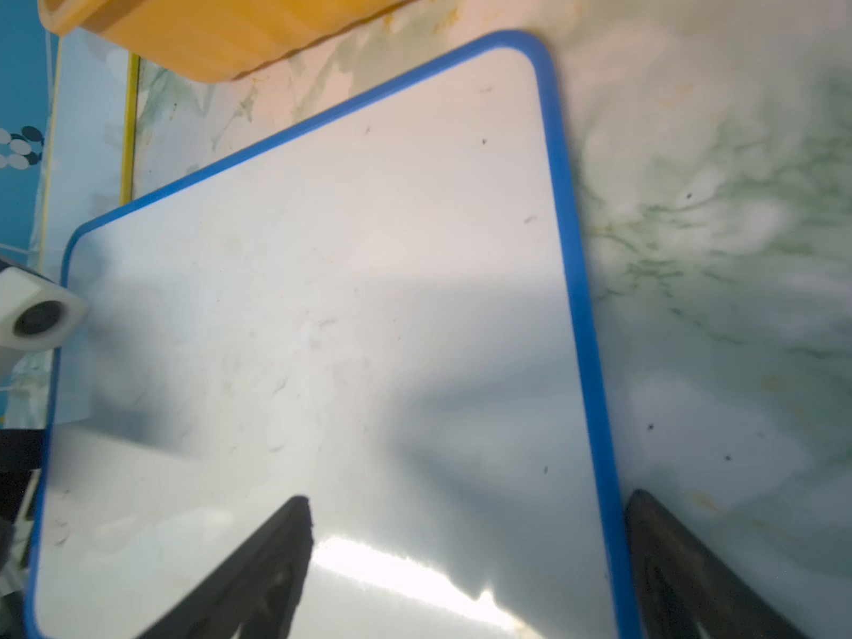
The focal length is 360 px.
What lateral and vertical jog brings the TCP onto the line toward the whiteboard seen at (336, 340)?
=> Left by 4.8 centimeters / up by 1.4 centimeters.
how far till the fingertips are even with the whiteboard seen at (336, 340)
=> 6.3 centimeters.
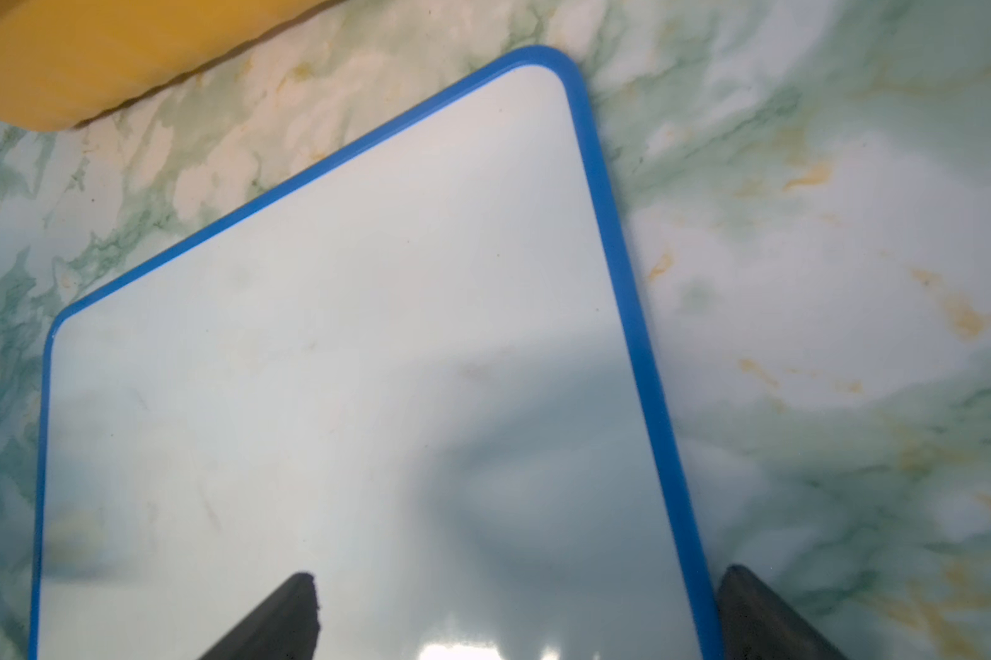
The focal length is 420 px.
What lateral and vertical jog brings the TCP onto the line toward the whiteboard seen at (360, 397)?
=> Left by 4.8 centimeters / up by 1.3 centimeters.
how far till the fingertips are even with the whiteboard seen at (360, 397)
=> 6.0 centimeters.
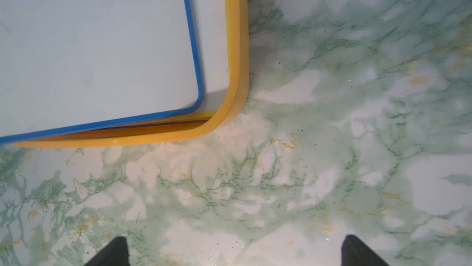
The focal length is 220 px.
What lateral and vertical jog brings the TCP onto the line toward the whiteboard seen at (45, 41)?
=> Left by 15.3 centimeters / up by 6.0 centimeters.
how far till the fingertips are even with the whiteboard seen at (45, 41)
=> 13.1 centimeters.
